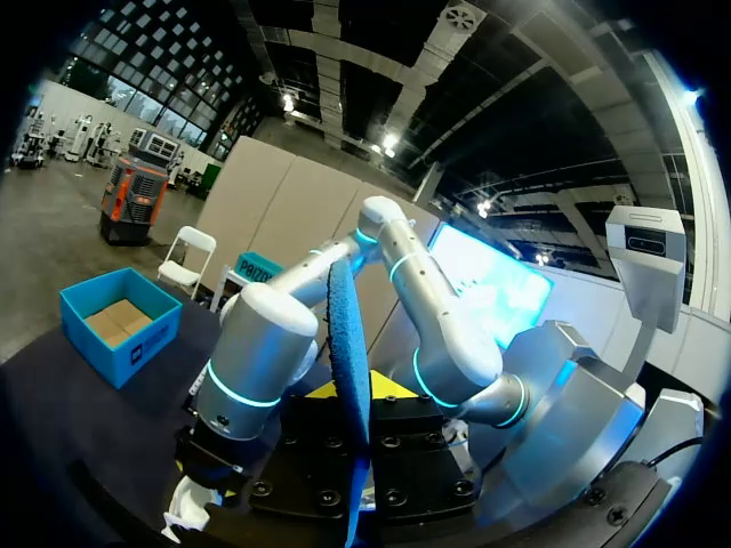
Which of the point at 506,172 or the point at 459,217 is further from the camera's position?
the point at 459,217

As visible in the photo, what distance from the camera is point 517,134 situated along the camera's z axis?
310.2cm

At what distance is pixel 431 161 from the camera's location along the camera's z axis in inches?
231.07

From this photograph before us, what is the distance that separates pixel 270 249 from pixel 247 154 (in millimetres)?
1100

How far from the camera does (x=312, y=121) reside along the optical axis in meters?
6.099

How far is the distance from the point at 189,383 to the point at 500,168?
6118 mm

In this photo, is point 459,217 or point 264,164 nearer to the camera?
point 264,164

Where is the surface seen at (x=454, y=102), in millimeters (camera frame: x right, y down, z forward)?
(1684, -3311, 3365)

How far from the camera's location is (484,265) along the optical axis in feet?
5.595

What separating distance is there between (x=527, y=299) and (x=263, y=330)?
72.40 inches

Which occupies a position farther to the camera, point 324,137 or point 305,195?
point 324,137

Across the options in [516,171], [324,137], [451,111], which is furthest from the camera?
[324,137]

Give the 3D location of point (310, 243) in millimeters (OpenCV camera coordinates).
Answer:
(-503, -340, 2221)

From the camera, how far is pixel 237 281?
166.1 centimetres

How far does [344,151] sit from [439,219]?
5795mm

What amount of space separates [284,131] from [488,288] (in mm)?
7593

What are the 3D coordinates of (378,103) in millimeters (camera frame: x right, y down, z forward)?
(353, -4139, 4554)

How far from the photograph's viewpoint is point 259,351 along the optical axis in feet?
0.680

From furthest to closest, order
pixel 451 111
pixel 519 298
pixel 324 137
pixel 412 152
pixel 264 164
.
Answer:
pixel 324 137, pixel 412 152, pixel 451 111, pixel 264 164, pixel 519 298

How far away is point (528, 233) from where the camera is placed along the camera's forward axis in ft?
19.093

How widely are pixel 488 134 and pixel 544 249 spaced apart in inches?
172.08

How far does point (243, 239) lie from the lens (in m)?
2.213

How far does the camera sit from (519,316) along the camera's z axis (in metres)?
1.522
